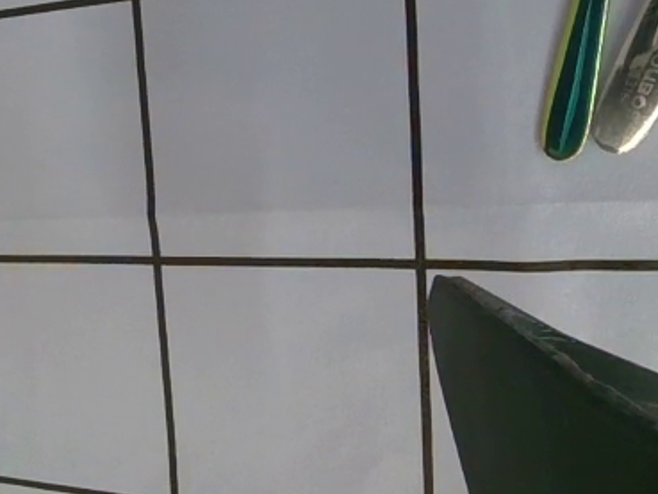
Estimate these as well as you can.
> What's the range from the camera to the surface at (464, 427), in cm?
approximately 13.7 cm
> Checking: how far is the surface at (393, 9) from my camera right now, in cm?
approximately 20.8 cm
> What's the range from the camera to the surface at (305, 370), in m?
approximately 0.236 m
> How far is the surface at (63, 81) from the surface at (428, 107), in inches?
approximately 4.6 in
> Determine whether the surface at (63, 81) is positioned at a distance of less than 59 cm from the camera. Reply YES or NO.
YES
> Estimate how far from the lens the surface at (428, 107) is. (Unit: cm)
approximately 21.1 cm
